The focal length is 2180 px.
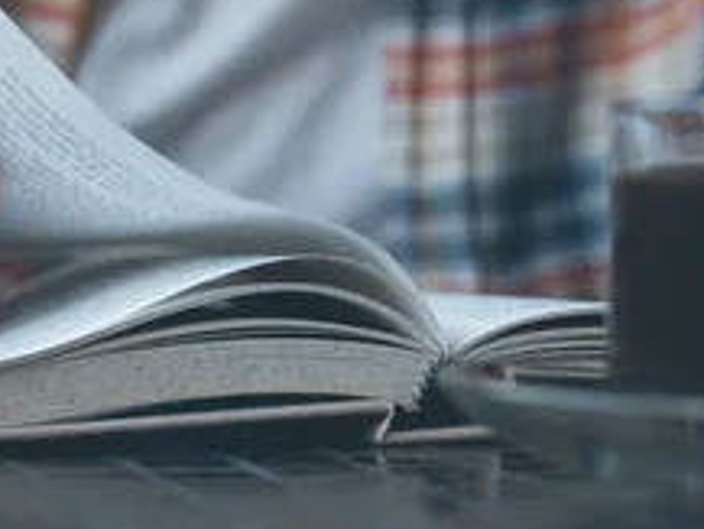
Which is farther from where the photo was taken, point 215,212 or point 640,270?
point 215,212

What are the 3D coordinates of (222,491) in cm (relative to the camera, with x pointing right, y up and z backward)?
(-3, -6, -55)

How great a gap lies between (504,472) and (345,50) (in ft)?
1.98

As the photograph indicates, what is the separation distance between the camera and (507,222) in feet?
3.92

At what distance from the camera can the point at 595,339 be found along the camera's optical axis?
0.69 meters

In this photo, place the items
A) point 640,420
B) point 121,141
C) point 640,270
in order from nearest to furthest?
1. point 640,420
2. point 640,270
3. point 121,141

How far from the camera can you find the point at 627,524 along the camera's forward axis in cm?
50

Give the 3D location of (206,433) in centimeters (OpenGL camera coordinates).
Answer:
(-4, -5, -65)

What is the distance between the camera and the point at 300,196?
45.7 inches

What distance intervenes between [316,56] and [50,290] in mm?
421

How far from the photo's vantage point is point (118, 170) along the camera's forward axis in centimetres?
68

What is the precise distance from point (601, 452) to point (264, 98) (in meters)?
0.67

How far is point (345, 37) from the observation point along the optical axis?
1171 millimetres

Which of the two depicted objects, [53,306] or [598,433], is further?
[53,306]

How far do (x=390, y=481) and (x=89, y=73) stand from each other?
0.61 metres

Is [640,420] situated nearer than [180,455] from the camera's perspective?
Yes

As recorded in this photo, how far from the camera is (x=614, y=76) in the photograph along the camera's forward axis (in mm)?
1204

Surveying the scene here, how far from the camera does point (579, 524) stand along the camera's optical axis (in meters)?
0.50

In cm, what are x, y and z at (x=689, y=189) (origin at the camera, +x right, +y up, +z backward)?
(8, 2, -55)

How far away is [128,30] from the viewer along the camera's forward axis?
113 centimetres

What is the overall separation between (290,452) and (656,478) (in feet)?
0.56

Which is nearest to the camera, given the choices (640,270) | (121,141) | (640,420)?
(640,420)

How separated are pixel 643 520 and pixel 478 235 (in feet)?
2.24
